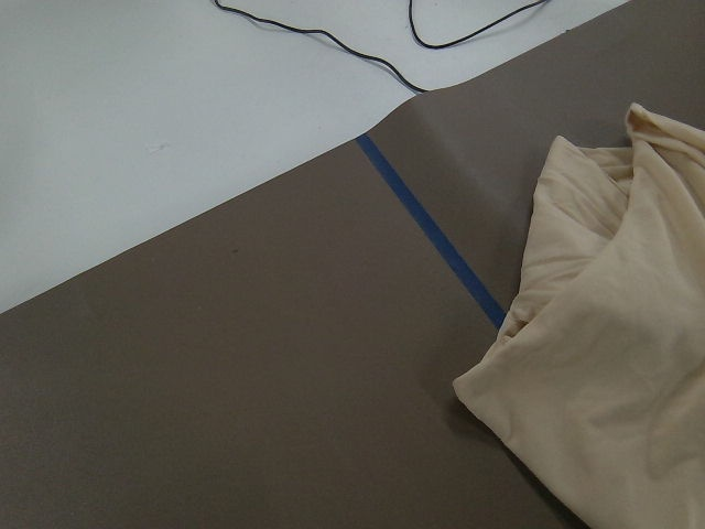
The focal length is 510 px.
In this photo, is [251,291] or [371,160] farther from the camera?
[371,160]

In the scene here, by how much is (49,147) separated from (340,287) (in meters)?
0.439

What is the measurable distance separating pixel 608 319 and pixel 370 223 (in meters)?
0.161

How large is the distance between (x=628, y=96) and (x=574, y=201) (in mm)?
120

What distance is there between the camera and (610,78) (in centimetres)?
39.6

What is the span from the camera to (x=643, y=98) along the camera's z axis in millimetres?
385

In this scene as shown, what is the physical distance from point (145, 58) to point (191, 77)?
0.077 metres

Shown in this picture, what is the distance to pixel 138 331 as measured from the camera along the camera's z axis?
341mm

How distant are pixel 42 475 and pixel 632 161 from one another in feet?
1.426

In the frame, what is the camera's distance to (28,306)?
0.360 meters

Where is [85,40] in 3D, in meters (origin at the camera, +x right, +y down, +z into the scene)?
(-0.349, -0.296, 0.665)

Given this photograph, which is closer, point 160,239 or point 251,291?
point 251,291

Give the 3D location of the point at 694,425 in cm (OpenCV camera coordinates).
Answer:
(18.3, 8.5, 27.3)

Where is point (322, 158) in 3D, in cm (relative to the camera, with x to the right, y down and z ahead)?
(-2.4, -8.4, 39.2)

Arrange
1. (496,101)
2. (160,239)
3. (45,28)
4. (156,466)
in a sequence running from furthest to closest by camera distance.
(45,28), (496,101), (160,239), (156,466)

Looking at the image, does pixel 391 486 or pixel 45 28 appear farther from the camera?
pixel 45 28

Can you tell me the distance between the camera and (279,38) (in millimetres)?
623

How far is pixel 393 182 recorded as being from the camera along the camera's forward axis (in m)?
0.373

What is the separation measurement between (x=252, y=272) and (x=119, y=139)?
326mm

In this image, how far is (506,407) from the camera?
0.290 meters

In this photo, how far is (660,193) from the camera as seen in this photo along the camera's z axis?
0.335 metres

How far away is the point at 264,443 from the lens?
297 mm

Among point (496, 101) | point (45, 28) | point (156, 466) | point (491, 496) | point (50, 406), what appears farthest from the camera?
point (45, 28)
